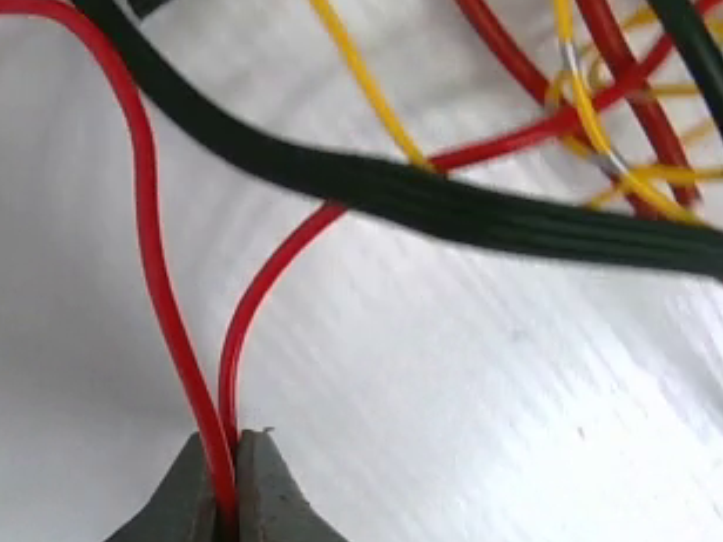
Camera-to-point at (484, 308) range, in m? -> 0.148 meters
0.078 meters: is the point at (214, 390) farther than that from the camera? (yes/no) -> Yes
How far does the camera sit from the point at (721, 217), in m? -> 0.145 meters
Distance from camera to the point at (419, 437): does it exceed 0.3 meters? (yes/no) -> No
What's the length of the vector from the point at (484, 308) to the point at (214, 390), in m? -> 0.045 meters
